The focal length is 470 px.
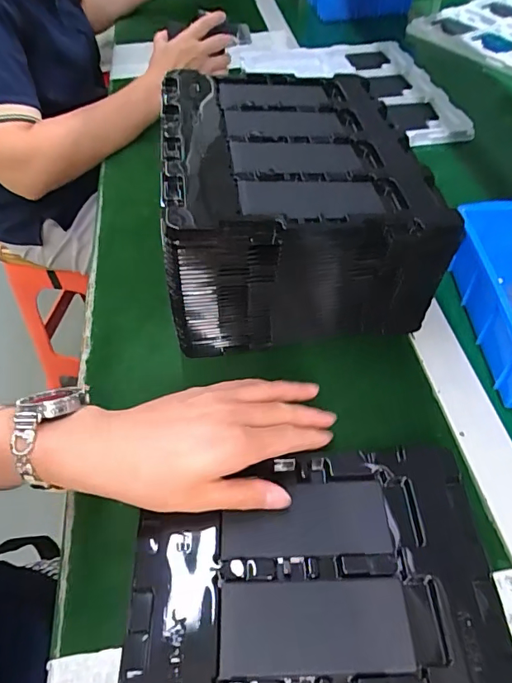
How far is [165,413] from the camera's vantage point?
0.304 metres

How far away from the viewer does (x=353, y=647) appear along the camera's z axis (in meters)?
0.266

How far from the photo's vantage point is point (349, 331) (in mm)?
414

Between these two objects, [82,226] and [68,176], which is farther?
[82,226]

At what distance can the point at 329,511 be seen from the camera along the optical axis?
0.314 meters

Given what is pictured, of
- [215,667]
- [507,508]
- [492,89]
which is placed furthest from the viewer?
[492,89]

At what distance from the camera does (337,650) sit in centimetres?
26.6

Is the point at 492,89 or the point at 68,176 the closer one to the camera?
the point at 68,176

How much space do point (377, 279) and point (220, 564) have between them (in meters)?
0.233

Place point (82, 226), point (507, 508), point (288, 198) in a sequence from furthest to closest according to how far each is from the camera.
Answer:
point (82, 226)
point (288, 198)
point (507, 508)

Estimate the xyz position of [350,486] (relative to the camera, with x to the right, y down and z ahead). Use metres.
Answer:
(0.065, 0.100, 0.325)

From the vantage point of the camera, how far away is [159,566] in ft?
0.950

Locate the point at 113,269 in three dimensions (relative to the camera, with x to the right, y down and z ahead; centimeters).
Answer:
(-15.5, -7.9, 51.0)

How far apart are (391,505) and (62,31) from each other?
0.779m

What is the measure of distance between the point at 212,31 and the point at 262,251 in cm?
52.2

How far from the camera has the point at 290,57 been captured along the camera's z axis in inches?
32.26

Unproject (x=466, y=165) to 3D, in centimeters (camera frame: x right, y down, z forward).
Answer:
(69.7, -58.0, 155.1)

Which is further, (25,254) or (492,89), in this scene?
(492,89)

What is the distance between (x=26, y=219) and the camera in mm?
827

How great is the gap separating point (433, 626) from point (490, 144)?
5.080ft

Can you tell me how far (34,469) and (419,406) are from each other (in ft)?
0.955

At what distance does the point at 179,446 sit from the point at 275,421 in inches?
2.77

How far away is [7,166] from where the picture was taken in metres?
0.573
